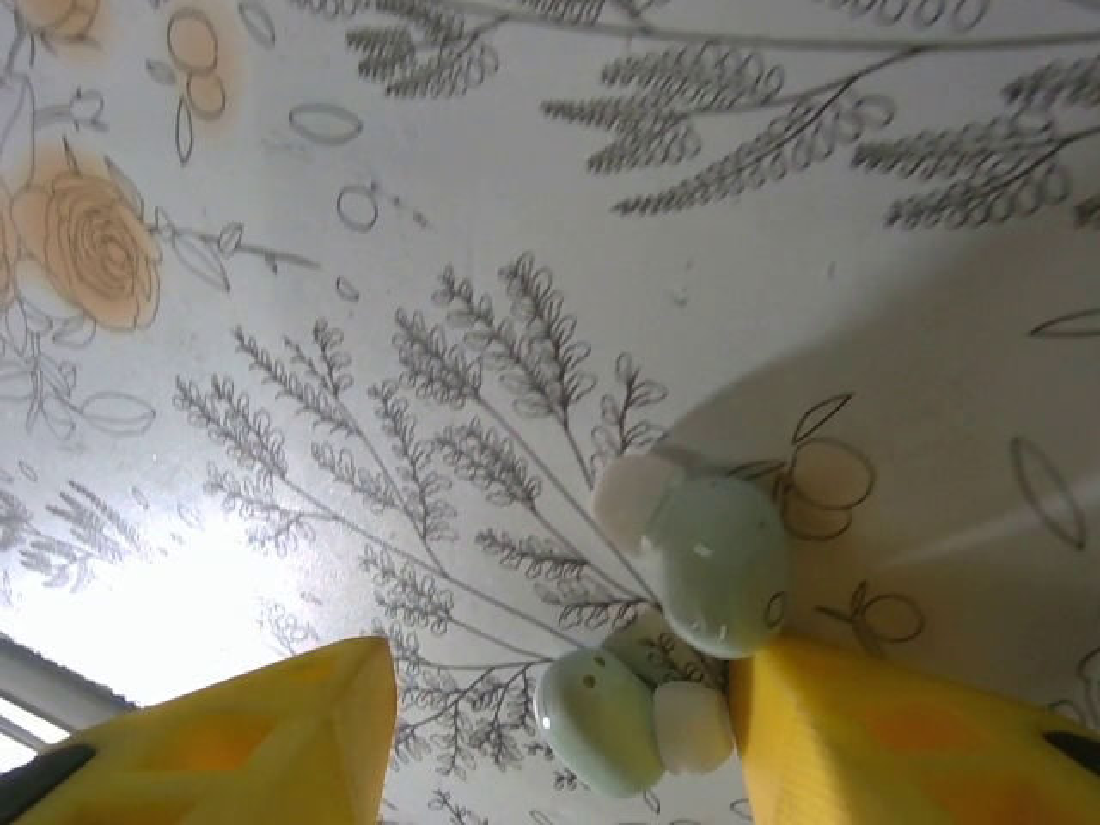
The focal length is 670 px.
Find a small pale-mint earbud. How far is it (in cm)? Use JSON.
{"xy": [712, 528], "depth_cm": 7.5}
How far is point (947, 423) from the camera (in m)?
0.072
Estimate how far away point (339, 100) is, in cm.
8.5
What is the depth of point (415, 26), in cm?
7.8
